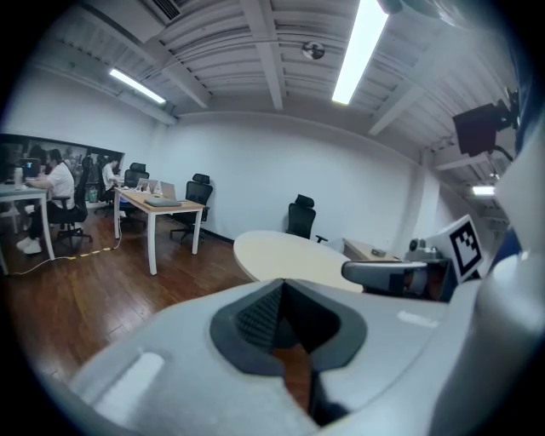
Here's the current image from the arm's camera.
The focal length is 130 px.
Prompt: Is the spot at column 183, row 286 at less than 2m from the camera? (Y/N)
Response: Y

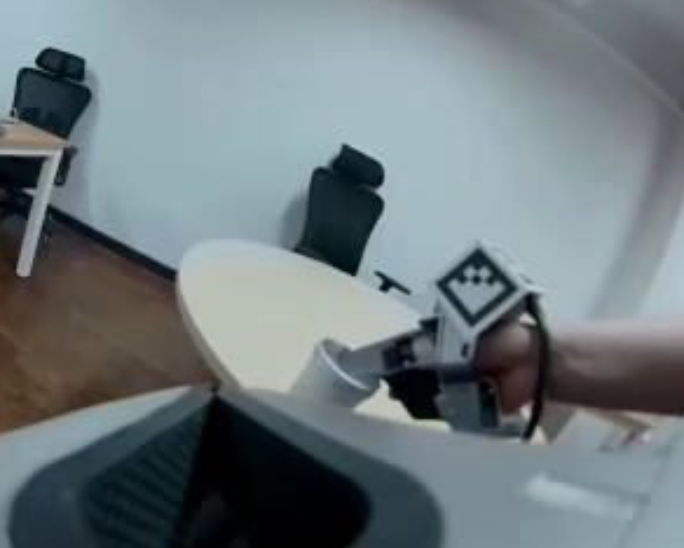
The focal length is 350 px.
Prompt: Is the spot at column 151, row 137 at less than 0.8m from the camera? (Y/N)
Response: N

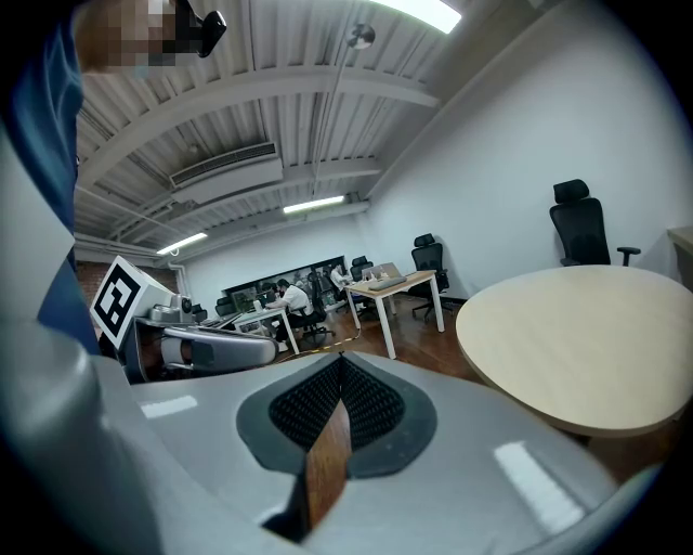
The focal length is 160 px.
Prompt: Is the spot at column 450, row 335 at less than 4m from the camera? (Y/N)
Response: Y

